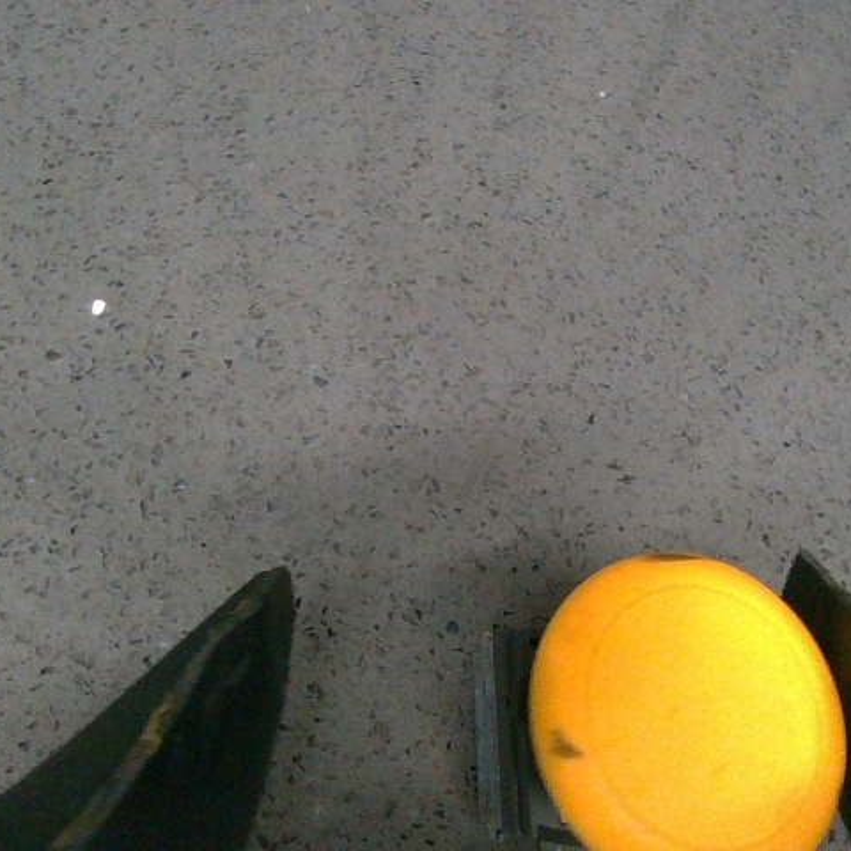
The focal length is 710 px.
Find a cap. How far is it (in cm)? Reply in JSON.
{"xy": [685, 702], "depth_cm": 7.7}
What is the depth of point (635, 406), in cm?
18.2
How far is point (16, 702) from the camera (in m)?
0.130
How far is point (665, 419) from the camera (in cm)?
18.2
